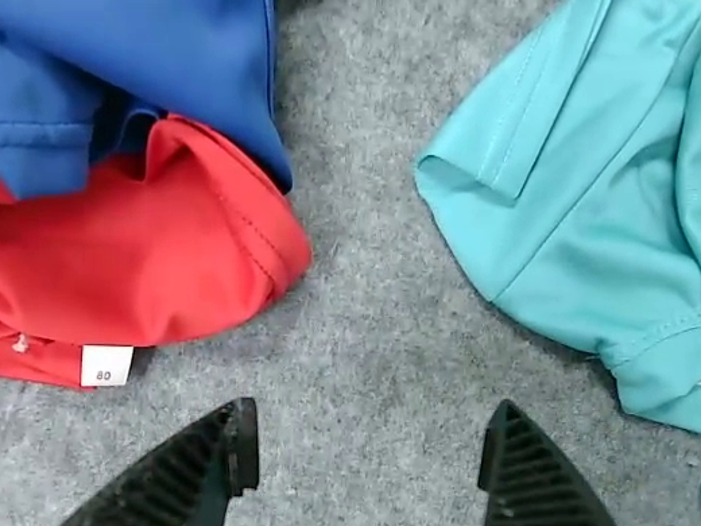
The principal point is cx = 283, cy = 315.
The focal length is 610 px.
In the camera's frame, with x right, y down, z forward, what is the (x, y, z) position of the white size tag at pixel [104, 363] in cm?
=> (-5.8, 1.5, 20.1)
